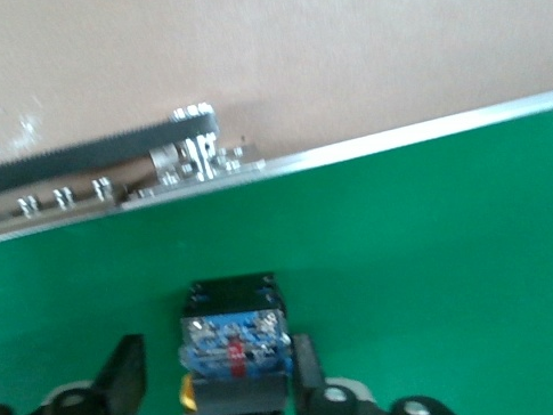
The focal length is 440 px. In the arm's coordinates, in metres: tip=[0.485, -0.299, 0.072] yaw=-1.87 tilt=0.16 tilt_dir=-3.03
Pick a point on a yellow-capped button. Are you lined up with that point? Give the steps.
Yellow-capped button: pixel (188, 392)
Going straight down, the gripper lands at: (217, 356)
Gap right in the picture ≈ -0.011 m
Gap up in the picture ≈ -0.003 m
Picture right, in the arm's axes = (cos(yaw), sin(yaw)) = (cos(-1.87), sin(-1.87)) = (-0.295, -0.956)
Picture up, in the arm's axes = (-sin(yaw), cos(yaw)) = (0.956, -0.295)
Move = gap right × picture right + gap up × picture up = -0.011 × (-0.295, -0.956) + (-0.003) × (0.956, -0.295) = (0.000, 0.011) m
New position = tip + move = (0.485, -0.299) + (0.000, 0.011) = (0.485, -0.288) m
Distance to move = √(0.000² + 0.011²) = 0.011 m
Lined up (within 0.02 m)? 0.011 < 0.02, so yes
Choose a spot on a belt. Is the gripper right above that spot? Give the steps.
Belt: pixel (423, 277)
Going straight down, the gripper lands at: (217, 356)
Gap right in the picture ≈ 0.082 m
Gap up in the picture ≈ 0.024 m
Picture right, in the arm's axes = (cos(yaw), sin(yaw)) = (cos(-1.87), sin(-1.87)) = (-0.295, -0.956)
Picture up, in the arm's axes = (-sin(yaw), cos(yaw)) = (0.956, -0.295)
Move = gap right × picture right + gap up × picture up = 0.082 × (-0.295, -0.956) + 0.024 × (0.956, -0.295) = (-0.001, -0.085) m
New position = tip + move = (0.485, -0.299) + (-0.001, -0.085) = (0.484, -0.384) m
Distance to move = √((-0.001)² + (-0.085)²) = 0.085 m
Lined up (within 0.02 m)? 0.085 ≥ 0.02, so no
